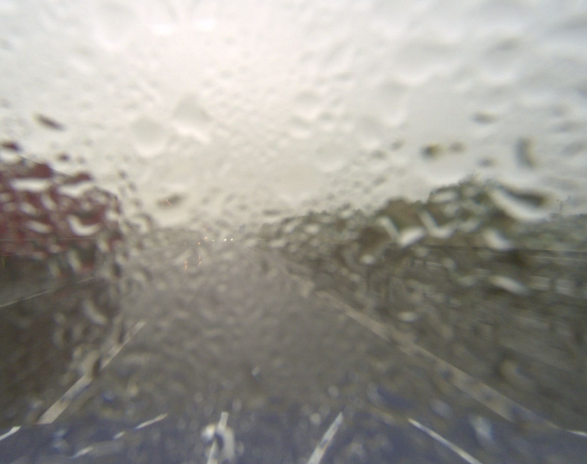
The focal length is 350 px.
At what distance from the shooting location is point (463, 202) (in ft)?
242

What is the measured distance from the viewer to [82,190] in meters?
13.2

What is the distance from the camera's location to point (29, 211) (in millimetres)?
9127

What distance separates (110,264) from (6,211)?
8.75 meters

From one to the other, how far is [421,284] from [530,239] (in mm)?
50571

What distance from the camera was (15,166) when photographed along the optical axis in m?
8.56

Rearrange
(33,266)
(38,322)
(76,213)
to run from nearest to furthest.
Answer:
(38,322), (33,266), (76,213)

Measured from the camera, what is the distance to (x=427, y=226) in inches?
2633

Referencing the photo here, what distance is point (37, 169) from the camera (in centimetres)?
979

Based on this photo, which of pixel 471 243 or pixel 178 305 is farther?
pixel 471 243

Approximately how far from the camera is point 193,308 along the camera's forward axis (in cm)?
758

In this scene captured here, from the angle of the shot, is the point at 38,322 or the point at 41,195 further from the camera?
the point at 41,195

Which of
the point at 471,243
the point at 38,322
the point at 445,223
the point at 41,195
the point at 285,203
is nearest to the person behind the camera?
the point at 285,203

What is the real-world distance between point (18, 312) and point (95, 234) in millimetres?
8199

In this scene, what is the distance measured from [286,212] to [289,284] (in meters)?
8.31

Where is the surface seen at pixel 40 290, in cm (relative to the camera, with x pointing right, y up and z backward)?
(-776, -179, -931)

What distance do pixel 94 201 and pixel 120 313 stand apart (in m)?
9.60

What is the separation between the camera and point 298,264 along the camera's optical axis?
18.9 metres

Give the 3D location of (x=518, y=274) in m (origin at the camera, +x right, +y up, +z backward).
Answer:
(3.14, -0.62, -5.82)

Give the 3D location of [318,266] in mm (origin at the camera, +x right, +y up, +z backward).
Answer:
(935, -1663, -16936)

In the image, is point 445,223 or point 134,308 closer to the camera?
point 134,308

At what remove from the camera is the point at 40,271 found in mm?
9602

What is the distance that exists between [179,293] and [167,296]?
0.44 m
